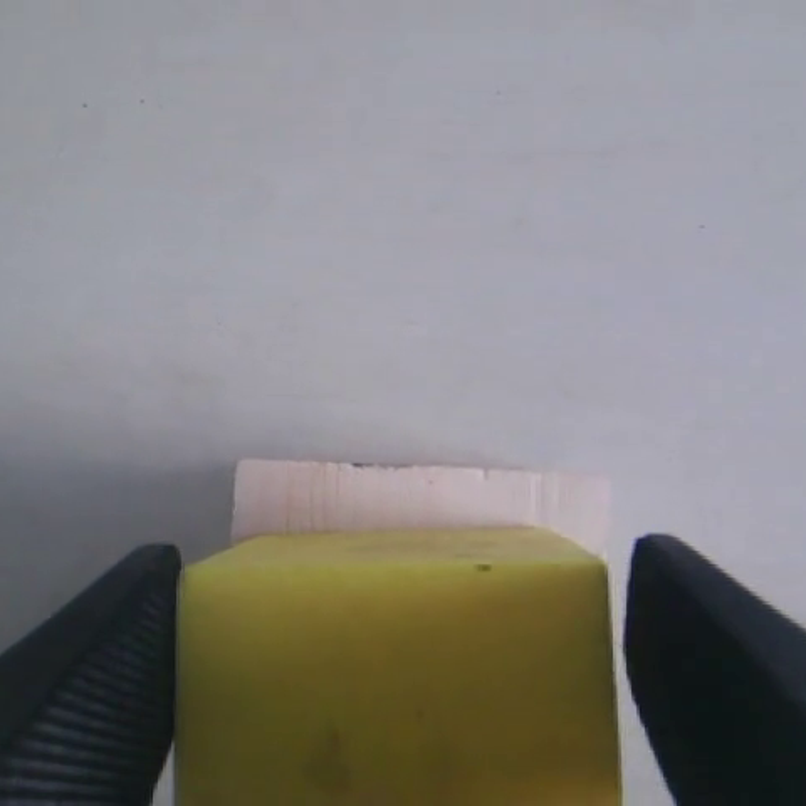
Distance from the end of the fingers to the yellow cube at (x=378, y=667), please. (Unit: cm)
2.0

